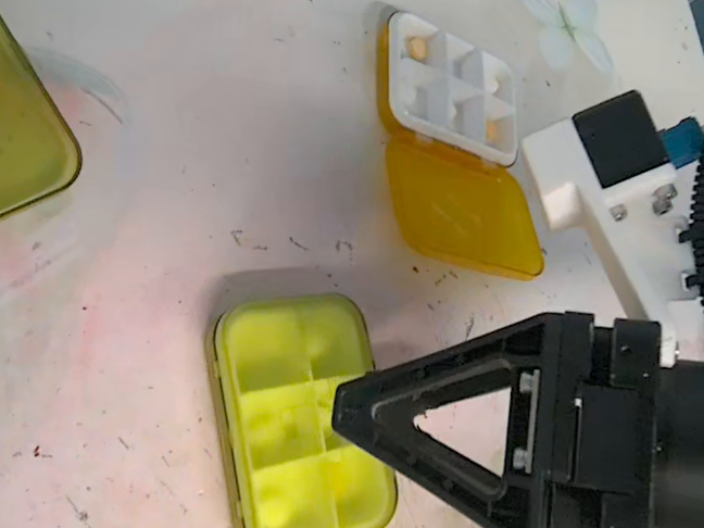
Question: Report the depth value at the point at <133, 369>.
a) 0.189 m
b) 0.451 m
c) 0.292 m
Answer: c) 0.292 m

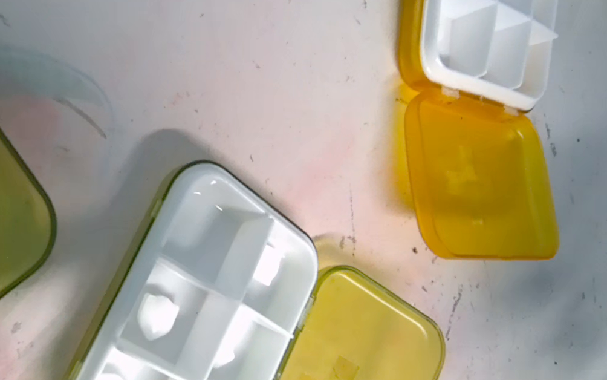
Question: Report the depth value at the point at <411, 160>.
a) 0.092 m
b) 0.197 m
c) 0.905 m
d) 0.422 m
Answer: b) 0.197 m

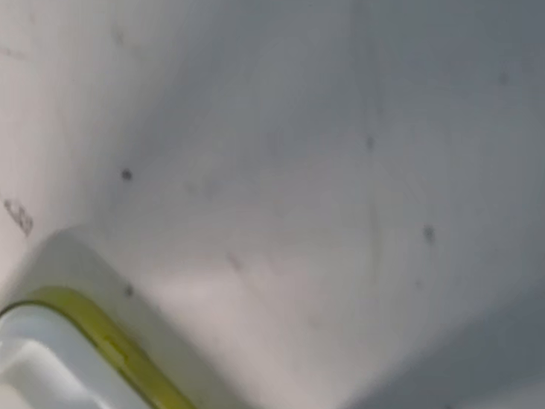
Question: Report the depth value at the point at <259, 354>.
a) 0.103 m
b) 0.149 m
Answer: a) 0.103 m

